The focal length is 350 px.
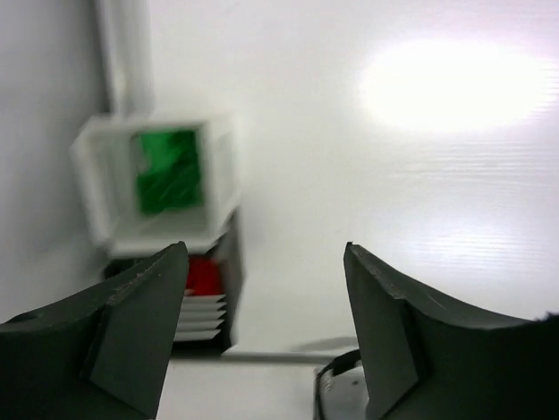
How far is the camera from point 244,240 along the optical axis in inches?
13.38

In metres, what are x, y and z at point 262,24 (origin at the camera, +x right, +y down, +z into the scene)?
(-0.014, -0.152, 0.285)

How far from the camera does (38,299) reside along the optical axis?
326 millimetres

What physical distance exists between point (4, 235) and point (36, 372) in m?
0.288

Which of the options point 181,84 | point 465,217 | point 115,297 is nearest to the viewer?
point 115,297

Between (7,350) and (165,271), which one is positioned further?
(165,271)

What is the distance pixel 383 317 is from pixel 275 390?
0.331m

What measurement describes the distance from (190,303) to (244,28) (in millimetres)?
227

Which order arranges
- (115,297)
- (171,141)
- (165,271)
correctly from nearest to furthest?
(115,297)
(165,271)
(171,141)

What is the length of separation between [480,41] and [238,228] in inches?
10.33

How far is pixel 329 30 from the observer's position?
285 mm

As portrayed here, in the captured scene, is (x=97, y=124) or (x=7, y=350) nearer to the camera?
(x=7, y=350)

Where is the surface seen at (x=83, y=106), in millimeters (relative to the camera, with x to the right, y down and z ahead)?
(-210, -111, 373)

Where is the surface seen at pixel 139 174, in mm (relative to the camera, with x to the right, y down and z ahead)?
(-113, -29, 282)

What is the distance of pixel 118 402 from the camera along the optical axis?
8.8cm

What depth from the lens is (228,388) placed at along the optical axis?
0.382 meters

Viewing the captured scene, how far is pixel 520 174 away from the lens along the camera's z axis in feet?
1.030

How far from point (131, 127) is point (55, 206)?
0.626 ft

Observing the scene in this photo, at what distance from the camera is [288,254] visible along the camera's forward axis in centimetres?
34.2

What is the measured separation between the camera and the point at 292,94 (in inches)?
11.82

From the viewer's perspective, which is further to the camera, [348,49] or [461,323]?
[348,49]

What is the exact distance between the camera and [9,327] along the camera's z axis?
65 mm

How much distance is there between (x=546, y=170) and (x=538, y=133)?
0.115ft
